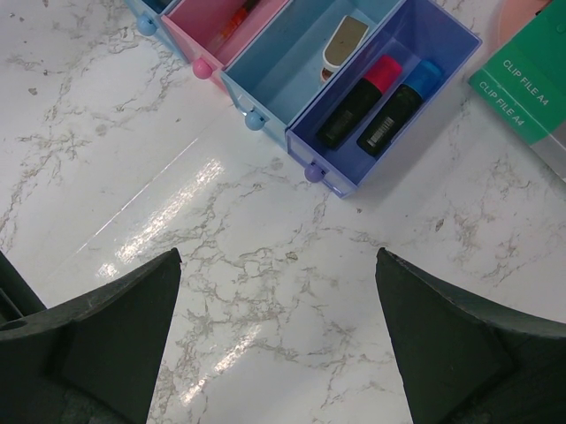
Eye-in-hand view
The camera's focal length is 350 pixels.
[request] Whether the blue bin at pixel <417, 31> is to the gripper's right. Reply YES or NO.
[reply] YES
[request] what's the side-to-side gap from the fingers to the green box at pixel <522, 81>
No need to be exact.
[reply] For the green box: 0.22 metres right.
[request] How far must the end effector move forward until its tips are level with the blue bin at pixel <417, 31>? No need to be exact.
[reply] About 0.26 metres, forward only.
